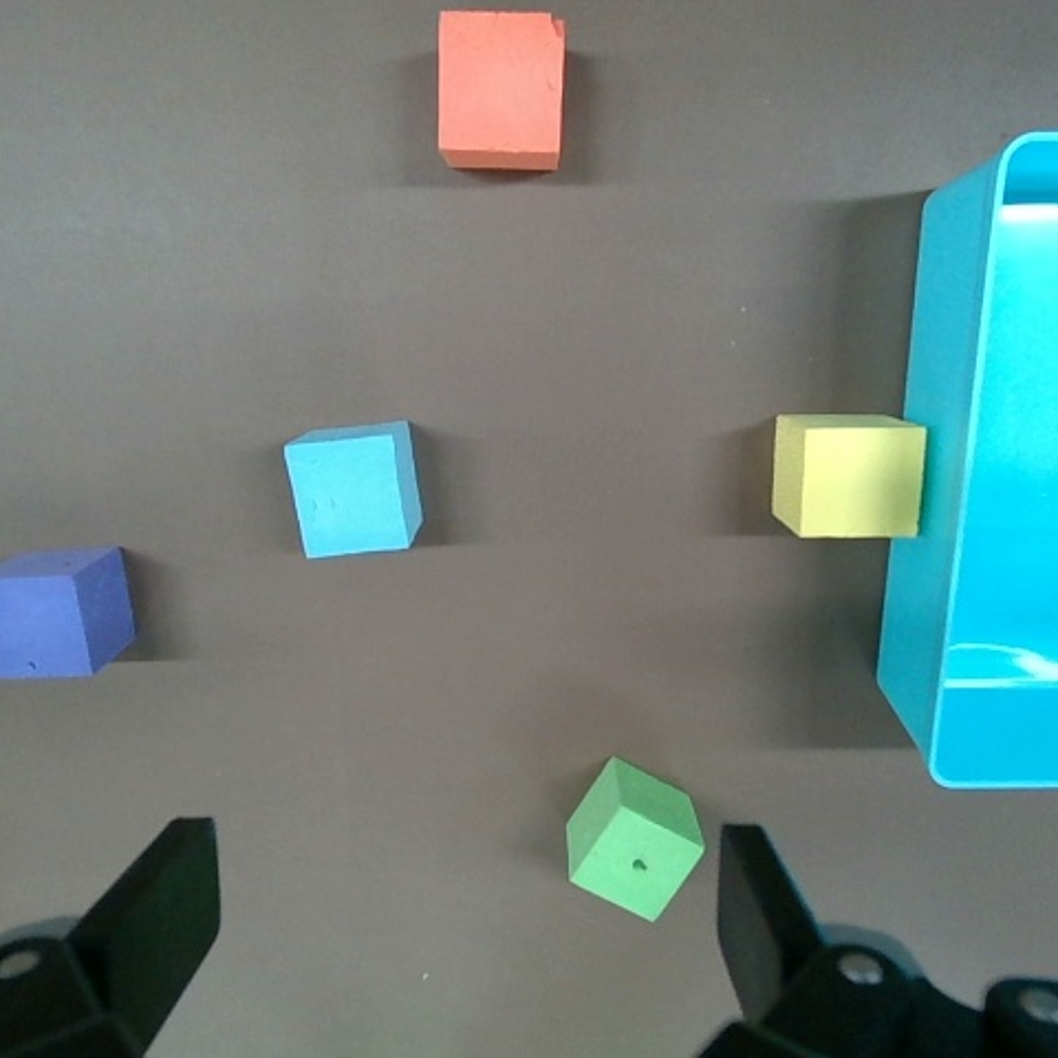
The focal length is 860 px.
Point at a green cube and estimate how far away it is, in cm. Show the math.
Position in the image: (631, 836)
Edge pixels: (603, 899), (663, 783)
Apparent span = sqrt((663 - 603)^2 + (899 - 783)^2) = 131 px
Actual span: about 8.0 cm
Depth = focal length * actual span / apparent span = 860 * 8.0 / 131 = 52.5 cm
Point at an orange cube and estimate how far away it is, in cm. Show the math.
Position in the image: (499, 56)
Edge pixels: (440, 89), (561, 92)
Apparent span = sqrt((561 - 440)^2 + (92 - 89)^2) = 121 px
Actual span: about 5.8 cm
Depth = focal length * actual span / apparent span = 860 * 5.8 / 121 = 41.2 cm
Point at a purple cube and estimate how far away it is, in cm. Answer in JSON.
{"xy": [54, 616], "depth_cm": 47.4}
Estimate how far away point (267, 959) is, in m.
0.601
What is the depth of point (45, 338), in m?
0.495
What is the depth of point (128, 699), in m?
0.552
